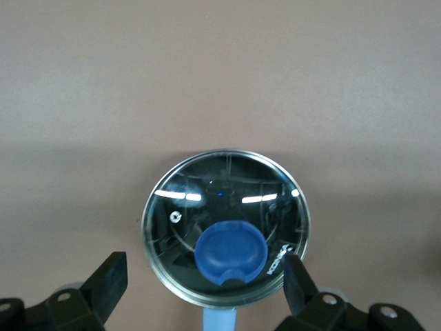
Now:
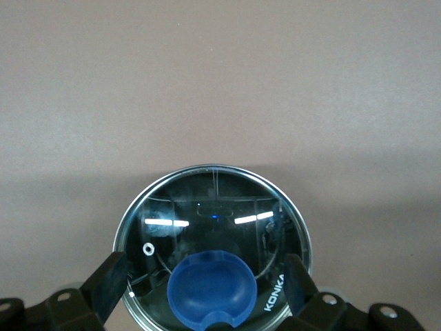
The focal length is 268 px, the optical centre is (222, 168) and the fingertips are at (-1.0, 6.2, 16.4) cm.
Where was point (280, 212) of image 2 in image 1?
[283, 195]
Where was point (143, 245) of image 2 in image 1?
[171, 213]
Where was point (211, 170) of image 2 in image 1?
[227, 154]
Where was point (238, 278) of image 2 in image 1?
[253, 243]
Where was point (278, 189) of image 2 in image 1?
[289, 175]
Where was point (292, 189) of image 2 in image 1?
[294, 176]
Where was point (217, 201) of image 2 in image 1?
[228, 180]
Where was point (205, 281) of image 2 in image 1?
[225, 245]
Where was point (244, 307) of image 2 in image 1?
[255, 267]
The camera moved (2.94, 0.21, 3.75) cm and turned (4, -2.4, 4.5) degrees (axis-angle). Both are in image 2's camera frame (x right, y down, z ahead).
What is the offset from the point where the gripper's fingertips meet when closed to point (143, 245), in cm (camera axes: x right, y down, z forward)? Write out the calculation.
Match in image 1: (171, 213)
Lens distortion: small
Corrected for the turn = (171, 213) rotated by (-4, 2.4, -4.5) degrees = (186, 236)
Disparity in x = 186 - 143 = 43 px
Pixels from centre = 186 - 222 = -36 px
Depth = (focal length * move right - pixels from centre * move ahead) / disparity = (268 * 2.94 - (-36) * 3.75) / 43 = (787.92 - (-135)) / 43 = 922.92 / 43 = 21.5 cm
Right of the camera = (x - centre x) * depth / focal length = (143 - 222) * 21.5 / 268 = -6.3 cm
Down from the camera = (y - centre y) * depth / focal length = (245 - 168) * 21.5 / 268 = 6.2 cm
Offset = (right, down, depth) - fingertips = (-6.3, 6.2, 21.5) - (-1.0, 6.2, 16.4) = (-5.3, 0.0, 5.1) cm
Between the fingers? no
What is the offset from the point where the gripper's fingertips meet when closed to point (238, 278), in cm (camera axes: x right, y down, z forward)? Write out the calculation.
Match in image 1: (253, 243)
Lens distortion: small
Corrected for the turn = (253, 243) rotated by (-4, 2.4, -4.5) degrees = (272, 261)
Disparity in x = 272 - 238 = 34 px
Pixels from centre = 272 - 222 = 50 px
Depth = (focal length * move right - pixels from centre * move ahead) / disparity = (268 * 2.94 - 50 * 3.75) / 34 = (787.92 - 187.5) / 34 = 600.42 / 34 = 17.7 cm
Right of the camera = (x - centre x) * depth / focal length = (238 - 222) * 17.7 / 268 = 1.1 cm
Down from the camera = (y - centre y) * depth / focal length = (278 - 168) * 17.7 / 268 = 7.3 cm
Offset = (right, down, depth) - fingertips = (1.1, 7.3, 17.7) - (-1.0, 6.2, 16.4) = (2.1, 1.1, 1.3) cm
Between the fingers? maybe
